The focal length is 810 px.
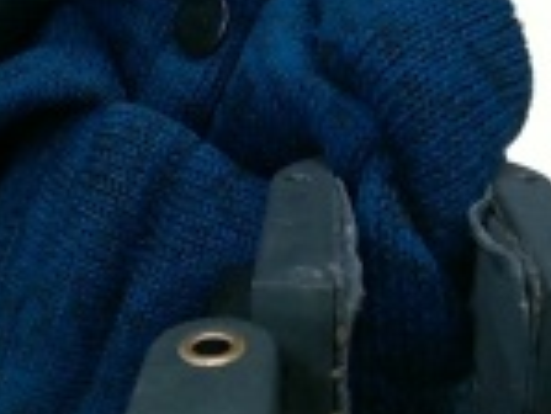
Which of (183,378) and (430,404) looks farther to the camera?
(430,404)

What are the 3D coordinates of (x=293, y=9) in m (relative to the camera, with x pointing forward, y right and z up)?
(0.107, 0.003, 0.026)

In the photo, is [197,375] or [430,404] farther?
[430,404]

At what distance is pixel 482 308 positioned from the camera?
86 mm

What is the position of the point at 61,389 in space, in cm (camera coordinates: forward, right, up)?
(10.6, -2.7, -2.3)

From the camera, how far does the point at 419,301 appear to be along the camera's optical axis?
0.294ft

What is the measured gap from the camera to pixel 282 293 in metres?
0.07

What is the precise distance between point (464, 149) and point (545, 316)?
2.4cm

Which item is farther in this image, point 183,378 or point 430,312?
point 430,312

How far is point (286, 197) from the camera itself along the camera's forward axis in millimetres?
90

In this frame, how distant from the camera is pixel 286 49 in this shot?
0.10 meters

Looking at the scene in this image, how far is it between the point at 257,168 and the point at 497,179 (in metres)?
0.03

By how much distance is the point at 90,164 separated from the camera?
103mm

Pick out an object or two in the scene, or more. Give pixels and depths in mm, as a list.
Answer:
- knit [109, 157]: 103 mm

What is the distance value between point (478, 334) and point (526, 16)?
28.9 cm

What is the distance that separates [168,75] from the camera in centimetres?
13.1

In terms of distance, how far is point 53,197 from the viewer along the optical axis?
0.11 m
